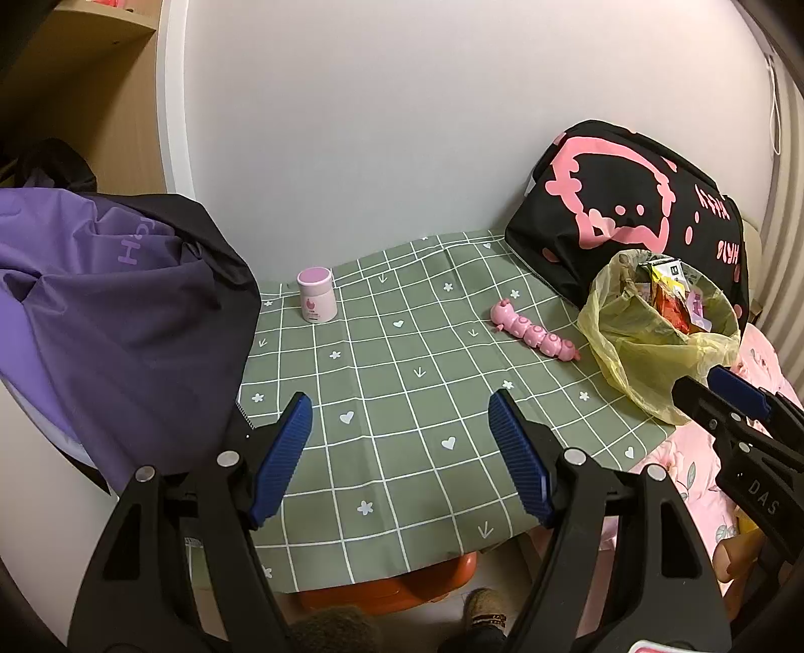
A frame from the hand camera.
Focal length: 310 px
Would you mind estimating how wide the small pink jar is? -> About 1.9 in
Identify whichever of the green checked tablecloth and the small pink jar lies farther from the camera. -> The small pink jar
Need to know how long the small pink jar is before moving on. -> About 3.2 in
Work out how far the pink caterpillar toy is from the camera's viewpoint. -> About 15.5 in
